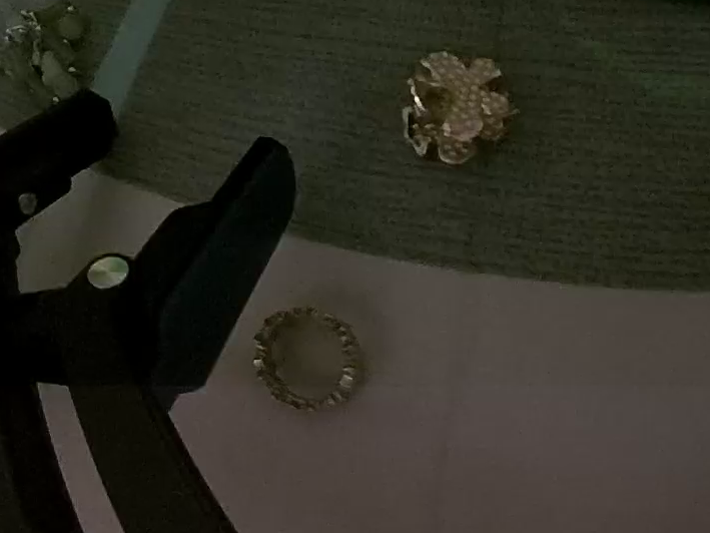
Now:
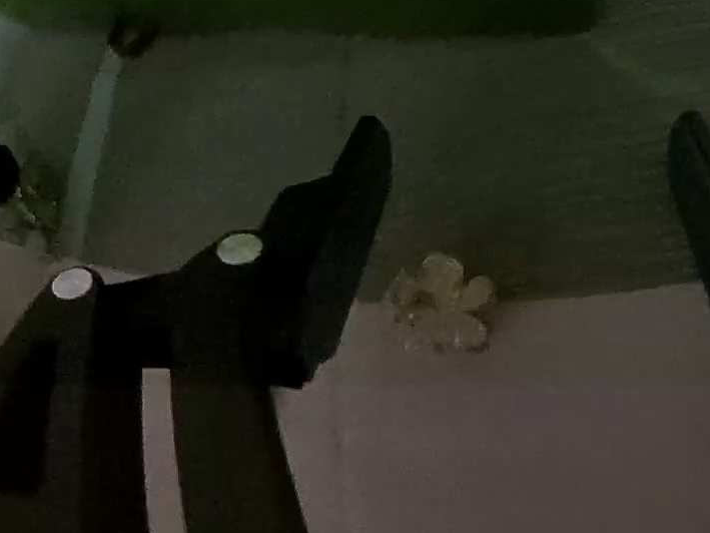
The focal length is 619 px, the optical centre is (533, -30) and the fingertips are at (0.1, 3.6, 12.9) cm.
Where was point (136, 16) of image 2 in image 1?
out of view
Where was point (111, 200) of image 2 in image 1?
[155, 102]
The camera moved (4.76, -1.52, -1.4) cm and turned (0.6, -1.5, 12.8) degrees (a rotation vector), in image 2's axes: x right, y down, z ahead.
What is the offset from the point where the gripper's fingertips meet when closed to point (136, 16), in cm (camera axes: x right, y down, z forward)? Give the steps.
Match in image 1: out of view, so can't triangulate
Depth by eye ≈ 17.4 cm
Right of the camera ≈ -13.1 cm
Down from the camera ≈ 1.5 cm
Offset = (right, down, depth) - fingertips = (-13.1, 1.5, 17.4) - (0.1, 3.6, 12.9) = (-13.2, -2.1, 4.5) cm
Would the fingertips close on that exact spot? no
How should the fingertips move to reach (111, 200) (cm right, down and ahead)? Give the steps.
Match in image 1: (155, 102)
Lens distortion: too large to triangulate
Depth by eye ≈ 14.9 cm
Right of the camera ≈ -13.1 cm
Down from the camera ≈ 7.1 cm
Offset = (right, down, depth) - fingertips = (-13.1, 7.1, 14.9) - (0.1, 3.6, 12.9) = (-13.2, 3.5, 2.0) cm
Would the fingertips close on that exact spot? no
